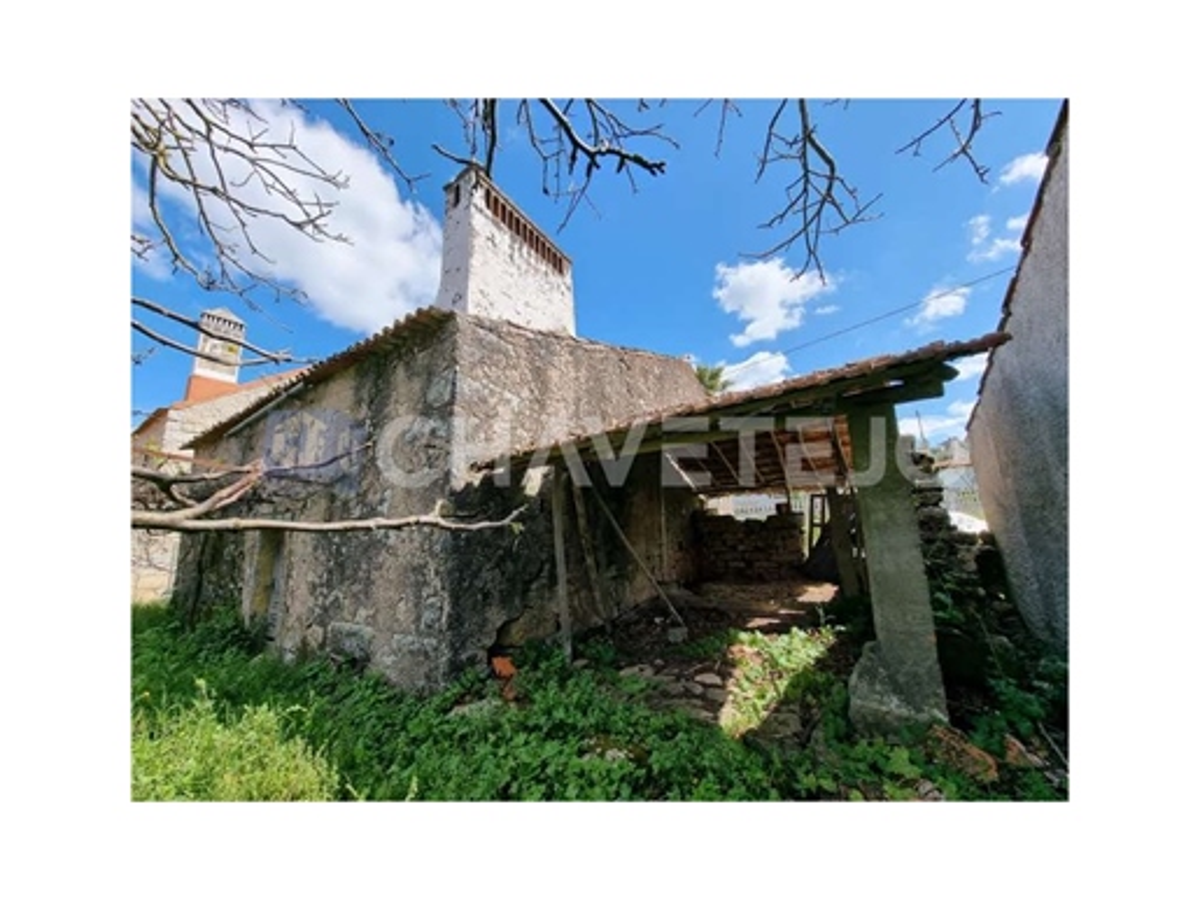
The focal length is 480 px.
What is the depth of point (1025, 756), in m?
2.41
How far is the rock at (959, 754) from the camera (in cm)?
239.9
